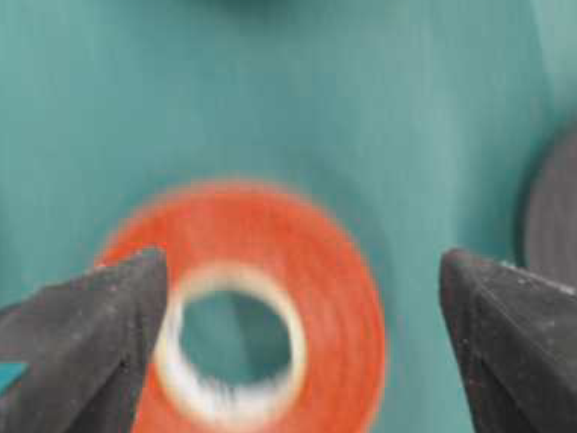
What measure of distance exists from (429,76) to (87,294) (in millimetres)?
127

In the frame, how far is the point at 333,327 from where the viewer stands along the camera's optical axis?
8.86 inches

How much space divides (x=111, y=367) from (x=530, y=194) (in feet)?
0.394

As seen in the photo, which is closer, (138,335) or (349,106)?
(138,335)

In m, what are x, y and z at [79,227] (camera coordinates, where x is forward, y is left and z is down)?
(0.244, 0.053, 0.003)

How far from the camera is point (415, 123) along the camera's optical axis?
23.8 cm

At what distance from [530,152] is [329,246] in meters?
0.056

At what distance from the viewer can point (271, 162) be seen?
240 mm

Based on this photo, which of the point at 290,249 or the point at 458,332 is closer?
the point at 458,332

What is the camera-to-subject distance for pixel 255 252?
0.737 feet

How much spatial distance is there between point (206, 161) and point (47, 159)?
41 millimetres

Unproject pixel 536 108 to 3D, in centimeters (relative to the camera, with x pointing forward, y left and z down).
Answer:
(23.5, -6.0, -2.6)

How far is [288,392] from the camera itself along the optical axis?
0.746 feet

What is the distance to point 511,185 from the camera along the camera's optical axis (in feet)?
0.779

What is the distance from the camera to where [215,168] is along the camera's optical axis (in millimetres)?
241

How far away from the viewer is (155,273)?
0.155m

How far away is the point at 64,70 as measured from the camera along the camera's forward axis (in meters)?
0.241

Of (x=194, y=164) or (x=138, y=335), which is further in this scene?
(x=194, y=164)

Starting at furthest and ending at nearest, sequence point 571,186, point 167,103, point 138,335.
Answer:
point 167,103, point 571,186, point 138,335

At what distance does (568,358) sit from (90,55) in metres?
0.166

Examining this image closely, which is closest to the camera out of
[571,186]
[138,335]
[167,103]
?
[138,335]

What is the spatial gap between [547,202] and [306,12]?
0.241 feet

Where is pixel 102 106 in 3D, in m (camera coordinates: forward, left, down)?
(0.241, 0.047, -0.028)
